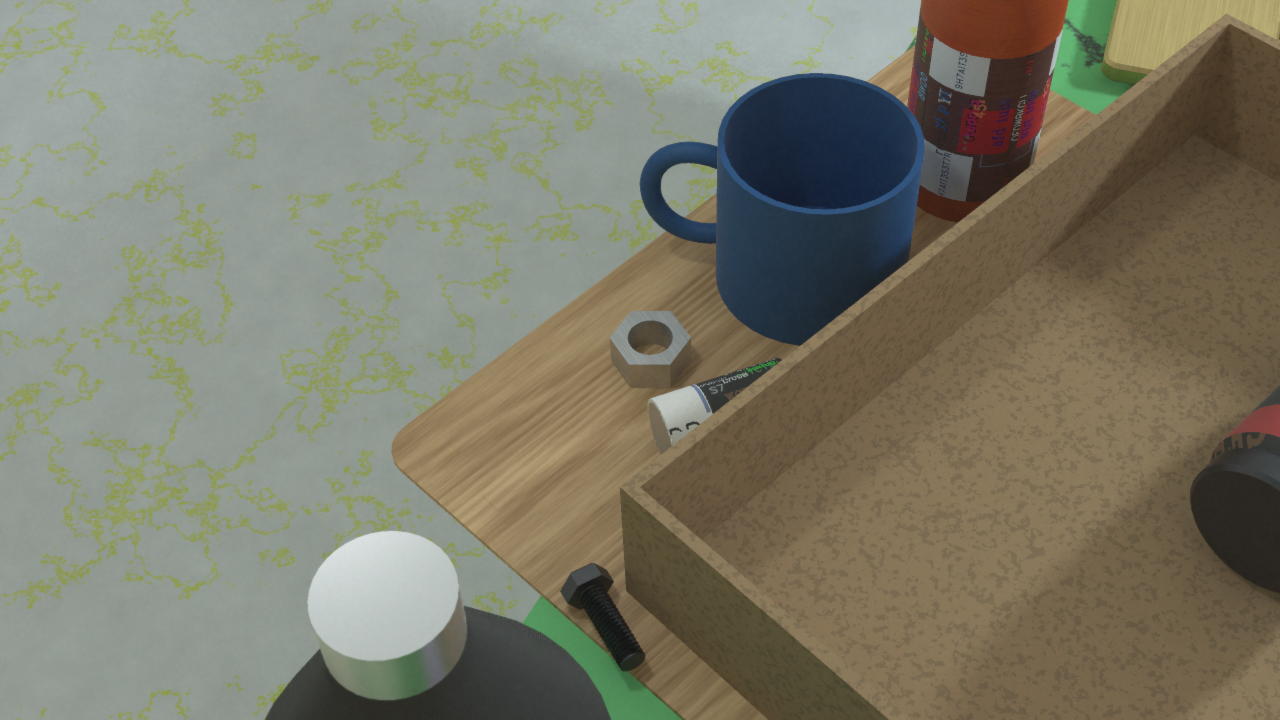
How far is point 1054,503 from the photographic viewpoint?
2.309 feet

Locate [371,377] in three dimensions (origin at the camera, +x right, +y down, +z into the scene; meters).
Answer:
(-0.284, 0.019, 1.741)

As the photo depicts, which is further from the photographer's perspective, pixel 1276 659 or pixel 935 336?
pixel 935 336

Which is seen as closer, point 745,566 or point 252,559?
point 745,566

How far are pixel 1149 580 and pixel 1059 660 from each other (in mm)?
56

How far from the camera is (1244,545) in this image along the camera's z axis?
661 millimetres

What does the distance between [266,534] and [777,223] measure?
102.7 cm

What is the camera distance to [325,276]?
1.836 m

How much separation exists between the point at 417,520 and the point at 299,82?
68.9cm

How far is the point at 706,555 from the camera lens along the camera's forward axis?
1.991ft

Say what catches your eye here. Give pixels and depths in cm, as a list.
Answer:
- mug (809, 167): 80.0 cm

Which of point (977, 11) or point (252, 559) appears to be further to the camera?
point (252, 559)

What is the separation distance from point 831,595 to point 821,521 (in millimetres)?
37

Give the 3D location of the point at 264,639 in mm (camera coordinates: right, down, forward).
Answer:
(-352, 262, 1542)

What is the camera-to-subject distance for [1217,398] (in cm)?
73.8

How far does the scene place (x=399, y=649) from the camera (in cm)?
31.9

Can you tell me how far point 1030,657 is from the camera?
0.657 meters

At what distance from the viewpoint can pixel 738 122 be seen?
752 millimetres
